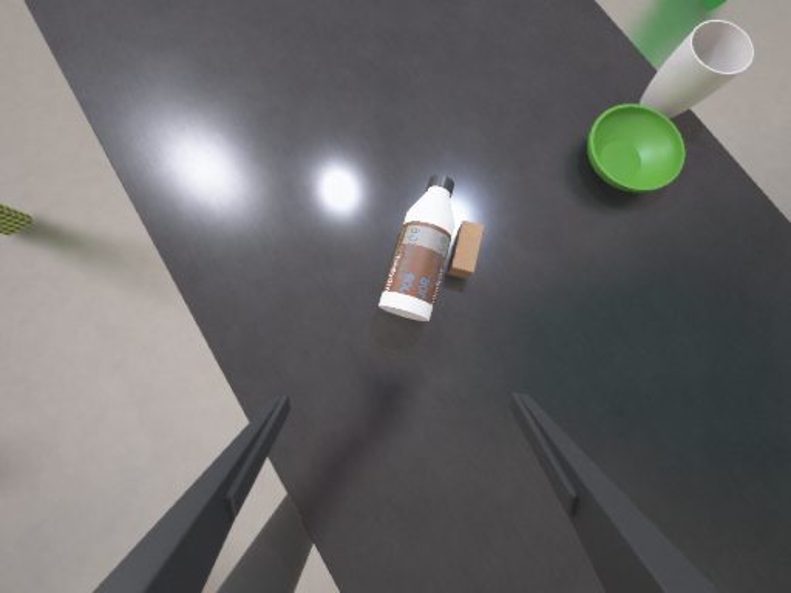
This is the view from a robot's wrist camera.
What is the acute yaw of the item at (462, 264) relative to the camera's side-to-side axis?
75°
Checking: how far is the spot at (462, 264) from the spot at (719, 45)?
15.4in
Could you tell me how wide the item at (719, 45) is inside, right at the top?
2.6in
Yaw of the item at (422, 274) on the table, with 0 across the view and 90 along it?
74°
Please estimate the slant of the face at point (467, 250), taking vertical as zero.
90°
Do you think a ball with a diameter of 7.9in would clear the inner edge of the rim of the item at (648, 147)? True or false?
false
